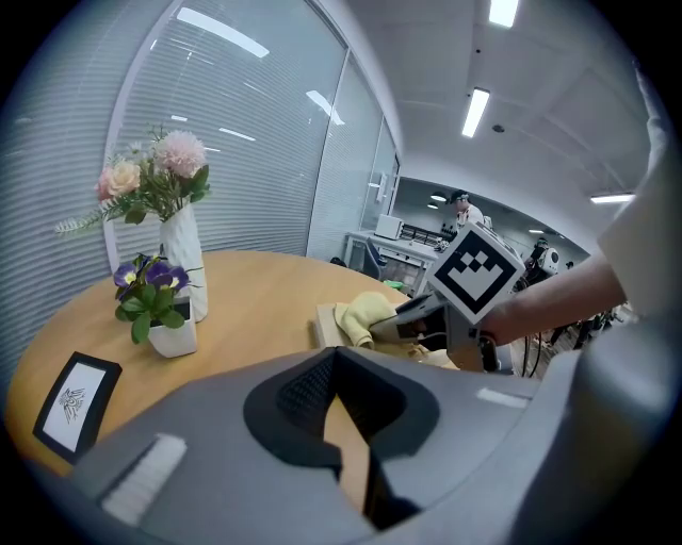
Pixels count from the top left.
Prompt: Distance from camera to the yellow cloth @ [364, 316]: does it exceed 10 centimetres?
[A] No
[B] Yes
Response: B

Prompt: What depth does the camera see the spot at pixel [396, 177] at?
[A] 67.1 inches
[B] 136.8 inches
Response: B

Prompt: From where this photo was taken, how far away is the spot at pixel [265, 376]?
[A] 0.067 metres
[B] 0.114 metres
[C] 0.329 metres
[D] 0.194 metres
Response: A

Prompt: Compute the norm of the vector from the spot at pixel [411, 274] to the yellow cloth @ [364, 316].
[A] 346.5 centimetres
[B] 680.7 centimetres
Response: A

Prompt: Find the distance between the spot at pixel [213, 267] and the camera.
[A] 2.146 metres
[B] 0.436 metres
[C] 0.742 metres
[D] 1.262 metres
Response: B

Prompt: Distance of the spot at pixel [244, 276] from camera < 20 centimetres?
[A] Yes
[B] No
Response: B

